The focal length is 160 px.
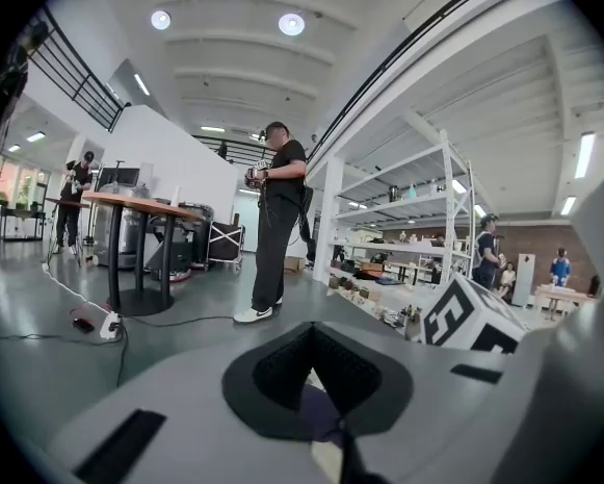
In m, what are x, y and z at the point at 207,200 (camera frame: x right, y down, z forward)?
(-1.979, -0.870, 2.978)

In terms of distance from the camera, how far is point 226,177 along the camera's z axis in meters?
3.118

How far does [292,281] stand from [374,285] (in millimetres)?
1379

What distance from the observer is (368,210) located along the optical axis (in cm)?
177.5

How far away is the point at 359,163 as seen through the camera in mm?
3266

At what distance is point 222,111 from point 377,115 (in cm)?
688.4

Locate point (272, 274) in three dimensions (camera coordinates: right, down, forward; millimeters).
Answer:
(-228, 252, 1203)

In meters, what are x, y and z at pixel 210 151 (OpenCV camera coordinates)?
(-2.054, -2.018, 2.980)

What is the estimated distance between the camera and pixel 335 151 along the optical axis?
2666 millimetres

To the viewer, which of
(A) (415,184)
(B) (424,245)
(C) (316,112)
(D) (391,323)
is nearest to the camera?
(B) (424,245)

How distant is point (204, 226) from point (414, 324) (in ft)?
9.991

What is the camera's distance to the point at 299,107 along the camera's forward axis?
16.133 ft

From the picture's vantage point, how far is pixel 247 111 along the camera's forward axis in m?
5.305

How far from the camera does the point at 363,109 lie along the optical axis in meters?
1.842

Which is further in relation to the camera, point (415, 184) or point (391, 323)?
point (415, 184)

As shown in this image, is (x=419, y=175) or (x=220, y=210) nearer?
(x=419, y=175)

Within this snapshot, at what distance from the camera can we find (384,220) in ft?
7.134

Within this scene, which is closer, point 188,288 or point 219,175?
point 188,288

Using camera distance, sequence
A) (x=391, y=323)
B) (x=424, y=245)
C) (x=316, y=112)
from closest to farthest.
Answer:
(x=424, y=245)
(x=391, y=323)
(x=316, y=112)

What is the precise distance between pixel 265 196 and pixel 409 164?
56.12 inches

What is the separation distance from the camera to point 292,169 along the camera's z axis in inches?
47.66

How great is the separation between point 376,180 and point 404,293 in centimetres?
137.6

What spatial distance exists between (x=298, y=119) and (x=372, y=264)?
6.543 m
